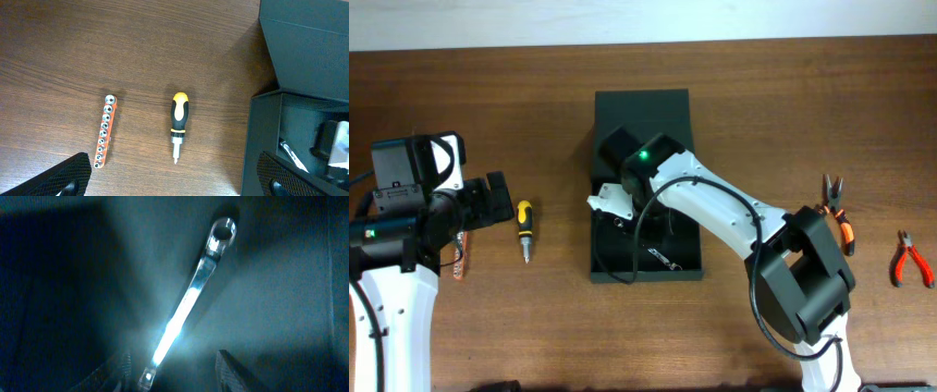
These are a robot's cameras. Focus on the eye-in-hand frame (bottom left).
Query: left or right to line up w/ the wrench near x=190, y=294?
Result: Right.
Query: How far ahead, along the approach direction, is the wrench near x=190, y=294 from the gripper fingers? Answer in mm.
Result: 40 mm.
